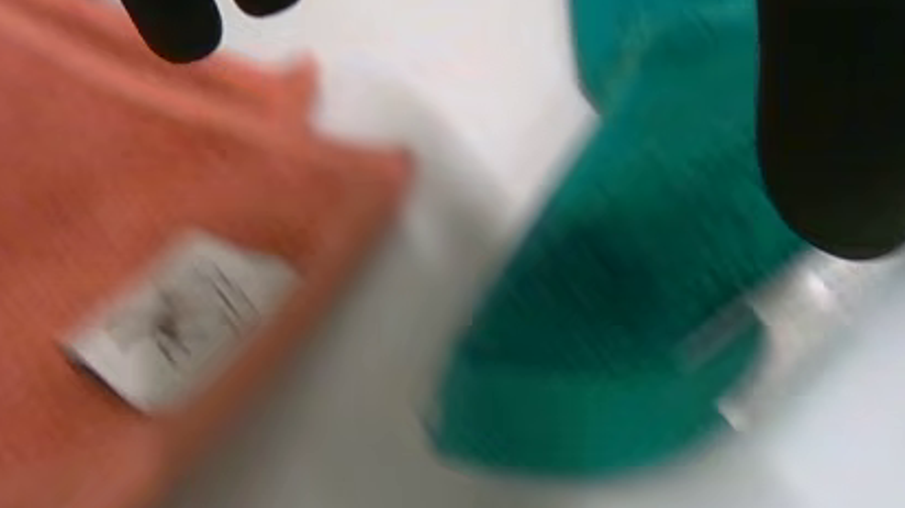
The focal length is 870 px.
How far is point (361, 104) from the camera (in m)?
0.279
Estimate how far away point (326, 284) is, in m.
0.216
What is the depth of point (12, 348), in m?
0.210
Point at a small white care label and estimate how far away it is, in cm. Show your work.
Pixel: (168, 337)
Opposite edges: (111, 387), (257, 253)
Span in the image = √((257 − 111)² + (387 − 253)²) = 198 px
Real span ≈ 5.0 cm
Depth = focal length × real span ÷ span in the image = 870 × 5.0 ÷ 198 = 22.0 cm
